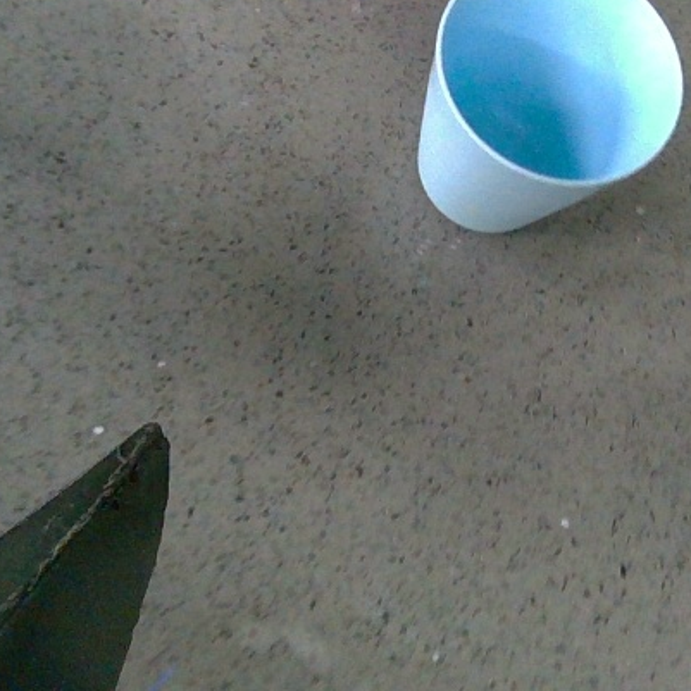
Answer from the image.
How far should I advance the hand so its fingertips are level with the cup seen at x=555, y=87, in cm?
18.2 centimeters

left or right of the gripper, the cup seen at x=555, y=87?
right

